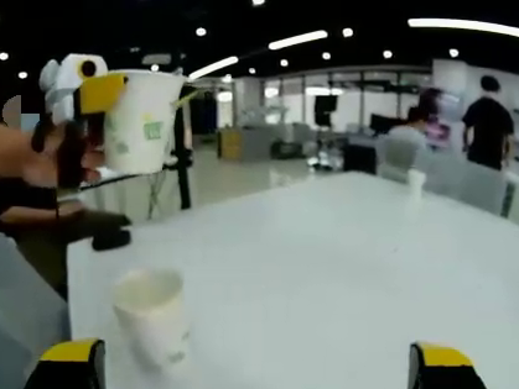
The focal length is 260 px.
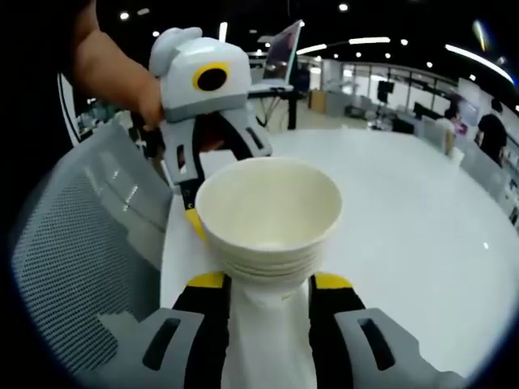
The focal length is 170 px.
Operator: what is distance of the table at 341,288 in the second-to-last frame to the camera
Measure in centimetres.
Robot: about 38.6 centimeters
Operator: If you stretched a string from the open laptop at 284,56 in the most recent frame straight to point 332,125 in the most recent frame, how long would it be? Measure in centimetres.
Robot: about 365.8 centimeters
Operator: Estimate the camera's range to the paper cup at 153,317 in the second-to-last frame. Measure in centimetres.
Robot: about 19.8 centimeters
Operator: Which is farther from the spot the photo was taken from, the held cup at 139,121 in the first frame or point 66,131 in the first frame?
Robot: point 66,131 in the first frame
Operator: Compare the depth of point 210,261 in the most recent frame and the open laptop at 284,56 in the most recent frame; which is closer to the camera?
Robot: point 210,261 in the most recent frame
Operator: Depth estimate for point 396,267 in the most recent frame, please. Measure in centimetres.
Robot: about 15.8 centimeters
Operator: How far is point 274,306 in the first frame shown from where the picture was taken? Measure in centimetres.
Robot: about 34.8 centimeters
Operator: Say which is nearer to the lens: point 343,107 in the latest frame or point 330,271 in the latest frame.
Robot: point 330,271 in the latest frame
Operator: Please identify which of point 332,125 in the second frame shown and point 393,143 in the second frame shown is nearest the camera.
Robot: point 393,143 in the second frame shown
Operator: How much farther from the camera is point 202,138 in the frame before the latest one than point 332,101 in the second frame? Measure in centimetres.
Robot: 185.9 centimeters
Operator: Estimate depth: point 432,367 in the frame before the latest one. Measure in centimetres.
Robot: about 6.6 centimeters
